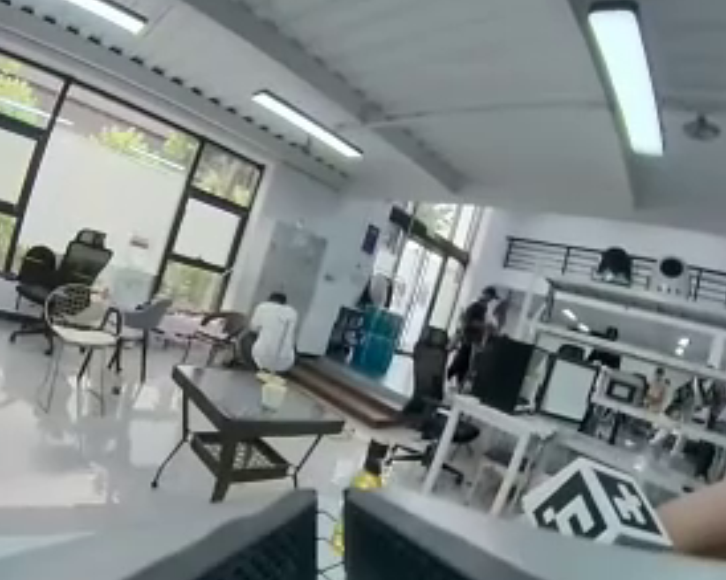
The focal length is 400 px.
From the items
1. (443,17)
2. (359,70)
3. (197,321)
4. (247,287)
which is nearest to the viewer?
(443,17)

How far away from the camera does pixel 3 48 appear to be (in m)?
2.660

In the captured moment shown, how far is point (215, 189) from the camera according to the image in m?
4.791

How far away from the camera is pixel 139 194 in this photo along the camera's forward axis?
13.416 feet

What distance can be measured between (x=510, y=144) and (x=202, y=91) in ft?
10.790

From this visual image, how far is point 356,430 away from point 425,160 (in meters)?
2.821

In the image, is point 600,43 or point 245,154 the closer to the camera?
point 600,43

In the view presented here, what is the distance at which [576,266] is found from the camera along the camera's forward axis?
4.843 m

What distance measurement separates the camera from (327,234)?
546.8 centimetres

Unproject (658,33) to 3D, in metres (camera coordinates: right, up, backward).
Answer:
(1.548, 1.316, -1.624)

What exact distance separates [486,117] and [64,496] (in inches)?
147.15

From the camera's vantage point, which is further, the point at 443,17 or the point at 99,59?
the point at 99,59

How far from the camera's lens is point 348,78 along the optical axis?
310.0 cm

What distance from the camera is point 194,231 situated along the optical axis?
4.698m

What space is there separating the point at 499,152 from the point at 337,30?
1.920 metres

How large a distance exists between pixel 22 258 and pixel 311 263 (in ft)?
11.288

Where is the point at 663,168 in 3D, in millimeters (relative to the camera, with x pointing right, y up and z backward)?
(2457, 985, -2812)

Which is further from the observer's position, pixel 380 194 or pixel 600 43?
pixel 380 194

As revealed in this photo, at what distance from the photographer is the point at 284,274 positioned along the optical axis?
5001 mm

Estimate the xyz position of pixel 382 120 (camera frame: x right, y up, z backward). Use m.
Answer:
(0.190, 1.498, -3.381)

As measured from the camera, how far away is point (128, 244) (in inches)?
146.46

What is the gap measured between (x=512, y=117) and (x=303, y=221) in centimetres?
307.3

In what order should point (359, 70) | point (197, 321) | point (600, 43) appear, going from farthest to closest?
1. point (197, 321)
2. point (359, 70)
3. point (600, 43)
